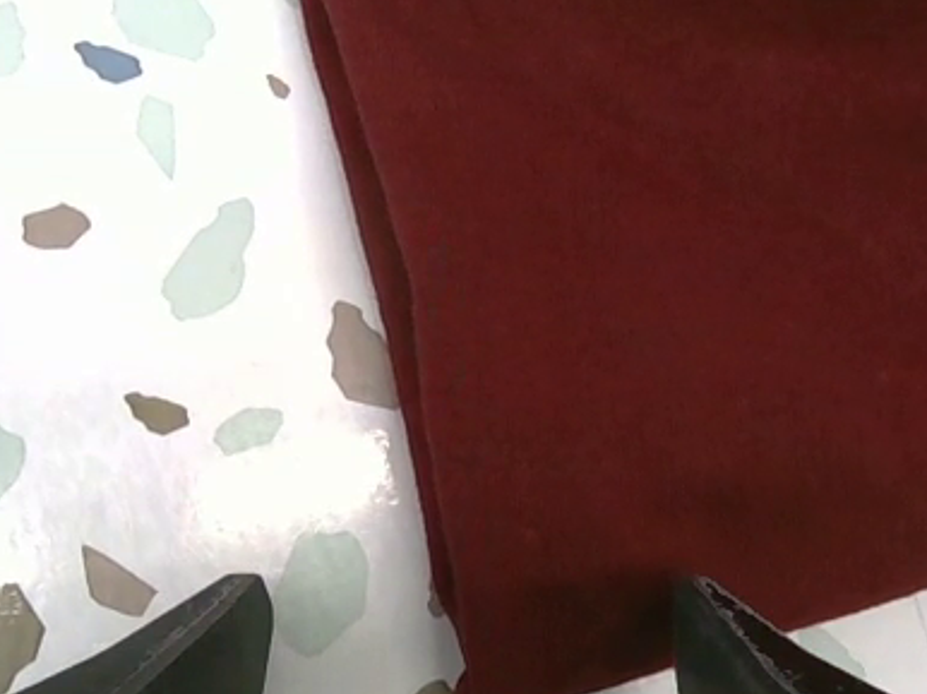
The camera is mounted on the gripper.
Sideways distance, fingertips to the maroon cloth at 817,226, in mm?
About 66 millimeters right, I think.
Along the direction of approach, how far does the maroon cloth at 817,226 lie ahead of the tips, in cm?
7.1 centimeters more.
